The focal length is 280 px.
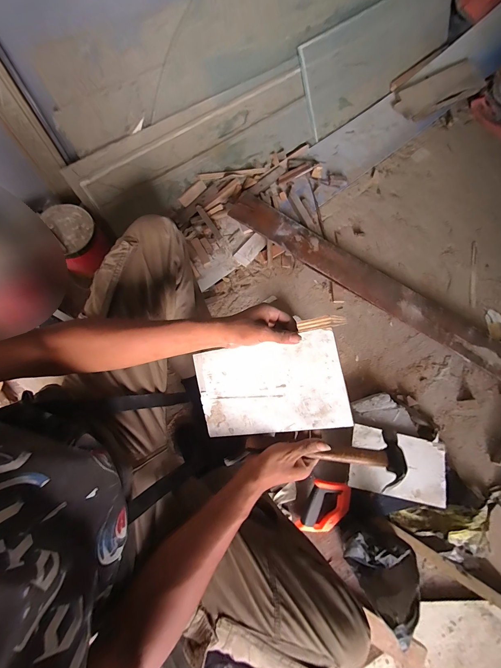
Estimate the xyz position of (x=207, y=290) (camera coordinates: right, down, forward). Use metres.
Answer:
(-0.138, -0.143, 0.880)

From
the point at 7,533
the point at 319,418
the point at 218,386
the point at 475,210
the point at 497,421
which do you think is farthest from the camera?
the point at 475,210

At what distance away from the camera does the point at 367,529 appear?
0.648 m

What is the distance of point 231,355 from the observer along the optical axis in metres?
0.476

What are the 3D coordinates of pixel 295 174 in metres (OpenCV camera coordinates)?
(0.166, -0.595, 1.003)

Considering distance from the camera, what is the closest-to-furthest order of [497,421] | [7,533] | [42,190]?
[7,533] → [42,190] → [497,421]

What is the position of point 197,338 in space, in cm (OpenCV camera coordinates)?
(-7.9, 0.5, 41.9)

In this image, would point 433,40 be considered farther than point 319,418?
Yes

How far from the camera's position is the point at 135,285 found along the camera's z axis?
0.495 metres

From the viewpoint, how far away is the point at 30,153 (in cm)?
67.1

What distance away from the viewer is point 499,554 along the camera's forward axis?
0.713 metres

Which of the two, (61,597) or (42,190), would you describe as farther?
(42,190)

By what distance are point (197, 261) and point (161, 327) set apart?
540 mm

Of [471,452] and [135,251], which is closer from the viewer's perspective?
[135,251]

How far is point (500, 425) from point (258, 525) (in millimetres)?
823

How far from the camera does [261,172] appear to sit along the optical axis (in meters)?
0.998

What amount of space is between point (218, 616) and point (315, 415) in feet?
1.010

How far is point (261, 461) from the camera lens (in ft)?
1.413

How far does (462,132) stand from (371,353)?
3.743 ft

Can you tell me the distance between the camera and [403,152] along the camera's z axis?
1120 millimetres

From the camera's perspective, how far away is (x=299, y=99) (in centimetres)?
98.5

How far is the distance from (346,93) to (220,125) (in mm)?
600

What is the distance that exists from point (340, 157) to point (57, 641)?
1.376 metres
